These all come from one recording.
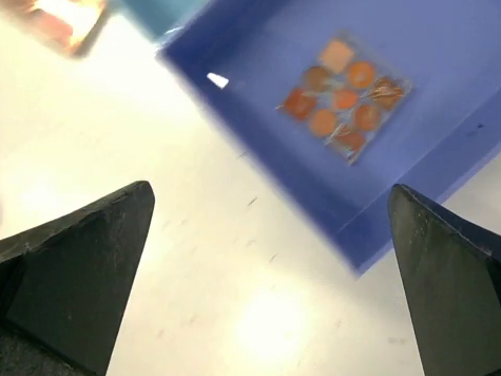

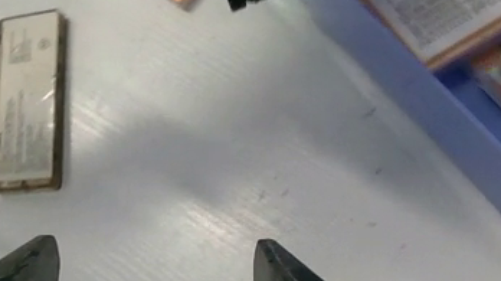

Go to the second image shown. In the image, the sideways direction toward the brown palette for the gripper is left.
